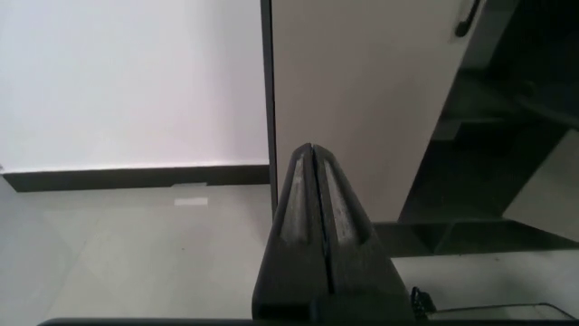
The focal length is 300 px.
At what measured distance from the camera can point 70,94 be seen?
0.513 metres

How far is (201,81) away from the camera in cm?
50.8

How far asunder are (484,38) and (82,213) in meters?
0.819

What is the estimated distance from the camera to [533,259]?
21.66 inches

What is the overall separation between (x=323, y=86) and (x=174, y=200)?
0.461 meters

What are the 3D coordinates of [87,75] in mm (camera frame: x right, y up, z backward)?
(-337, 153, -493)

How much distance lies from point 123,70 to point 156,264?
337mm

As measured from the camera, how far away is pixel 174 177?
63.9cm

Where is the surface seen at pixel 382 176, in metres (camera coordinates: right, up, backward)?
(0.122, -0.012, -0.388)

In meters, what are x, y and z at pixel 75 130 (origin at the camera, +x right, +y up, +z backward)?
(-0.406, 0.069, -0.561)

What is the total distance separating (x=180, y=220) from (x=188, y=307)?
0.588ft

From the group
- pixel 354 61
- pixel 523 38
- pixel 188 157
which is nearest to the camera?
pixel 354 61

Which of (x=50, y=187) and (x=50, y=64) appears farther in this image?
(x=50, y=187)

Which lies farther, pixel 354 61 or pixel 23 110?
pixel 23 110

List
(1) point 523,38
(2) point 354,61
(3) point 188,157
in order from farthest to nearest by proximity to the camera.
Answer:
(3) point 188,157 → (1) point 523,38 → (2) point 354,61

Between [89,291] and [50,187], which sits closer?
[89,291]

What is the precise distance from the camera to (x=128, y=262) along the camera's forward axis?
1.721 feet

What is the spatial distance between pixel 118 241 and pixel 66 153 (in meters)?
0.215

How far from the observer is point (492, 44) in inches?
19.46

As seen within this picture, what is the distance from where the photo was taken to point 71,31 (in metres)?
0.448

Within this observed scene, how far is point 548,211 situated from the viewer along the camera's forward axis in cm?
43.7

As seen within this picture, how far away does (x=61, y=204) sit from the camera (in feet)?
2.044

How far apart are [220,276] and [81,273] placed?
24.0cm
